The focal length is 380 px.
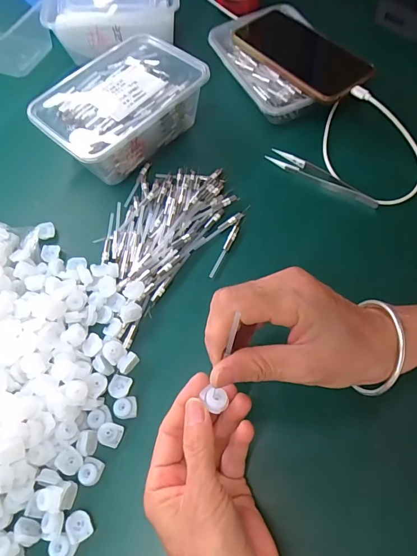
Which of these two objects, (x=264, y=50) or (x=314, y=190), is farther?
(x=264, y=50)

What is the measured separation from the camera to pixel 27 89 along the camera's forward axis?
1.745 ft

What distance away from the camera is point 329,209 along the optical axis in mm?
393

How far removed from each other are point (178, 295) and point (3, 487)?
19.3 centimetres

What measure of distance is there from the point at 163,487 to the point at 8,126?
528mm

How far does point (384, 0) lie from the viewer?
51.5 centimetres

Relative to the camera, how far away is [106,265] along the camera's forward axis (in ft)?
1.192

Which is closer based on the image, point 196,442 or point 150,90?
point 196,442

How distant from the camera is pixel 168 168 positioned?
0.422m

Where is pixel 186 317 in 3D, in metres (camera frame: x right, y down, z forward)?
(-0.020, 0.035, 0.342)

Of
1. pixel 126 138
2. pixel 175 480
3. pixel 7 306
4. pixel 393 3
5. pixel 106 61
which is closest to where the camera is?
pixel 175 480

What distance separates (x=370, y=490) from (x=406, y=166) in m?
0.315

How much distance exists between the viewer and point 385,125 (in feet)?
1.324

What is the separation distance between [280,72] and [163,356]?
0.337 meters

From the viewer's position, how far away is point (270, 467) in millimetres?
285

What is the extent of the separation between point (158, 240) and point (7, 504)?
0.238 metres

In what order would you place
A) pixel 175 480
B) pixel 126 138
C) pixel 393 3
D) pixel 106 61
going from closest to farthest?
pixel 175 480 → pixel 126 138 → pixel 106 61 → pixel 393 3

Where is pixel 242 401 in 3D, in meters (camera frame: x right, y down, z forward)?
(0.022, 0.081, 0.250)

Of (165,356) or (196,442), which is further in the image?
(165,356)

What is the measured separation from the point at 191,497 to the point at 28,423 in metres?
0.141

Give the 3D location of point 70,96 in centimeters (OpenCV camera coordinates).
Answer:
(-14.3, -18.9, 39.6)

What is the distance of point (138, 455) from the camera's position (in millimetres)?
297

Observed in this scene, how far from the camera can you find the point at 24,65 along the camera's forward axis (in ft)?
1.766
